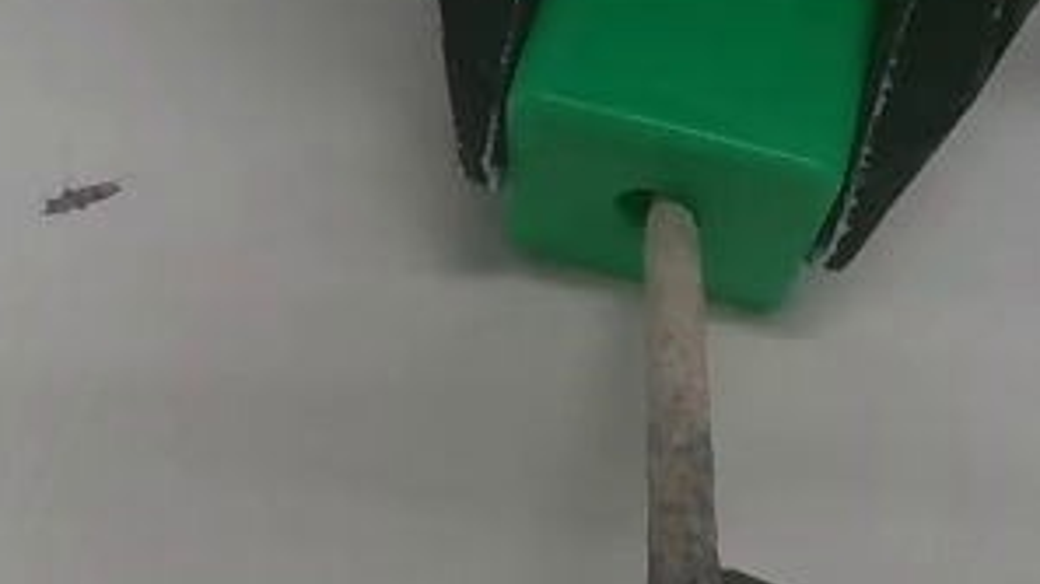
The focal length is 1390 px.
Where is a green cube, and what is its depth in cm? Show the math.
Pixel: (691, 71)
Edge pixels: (533, 32), (859, 114)
Apparent size = sqrt((859 - 533)^2 + (114 - 32)^2) = 336 px
Physical size ≈ 2.7 cm
Distance = focal length * physical size / apparent size = 1390 * 2.7 / 336 = 11.2 cm
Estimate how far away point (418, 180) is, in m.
0.140
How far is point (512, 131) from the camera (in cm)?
11.4
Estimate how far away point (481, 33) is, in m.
0.110
